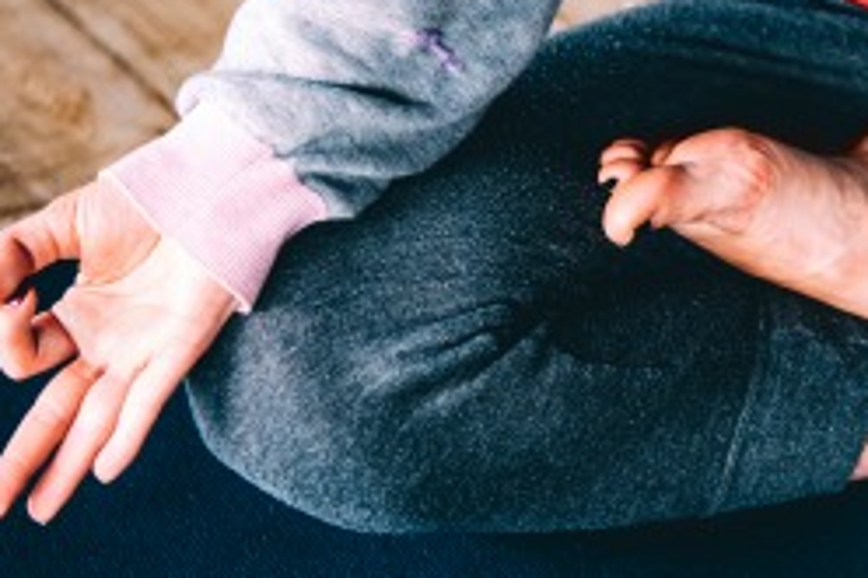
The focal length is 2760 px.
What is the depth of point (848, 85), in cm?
156.5
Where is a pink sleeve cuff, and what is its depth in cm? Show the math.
Location: (218, 197)
Opposite edges: (148, 145), (281, 243)
Apparent span = sqrt((281 - 148)^2 + (243 - 145)^2) = 165 px
Actual span: about 8.0 cm
Distance from the camera = focal length * actual span / apparent span = 2760 * 8.0 / 165 = 133.8 cm
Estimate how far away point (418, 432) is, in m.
1.399
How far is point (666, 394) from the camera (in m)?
1.455
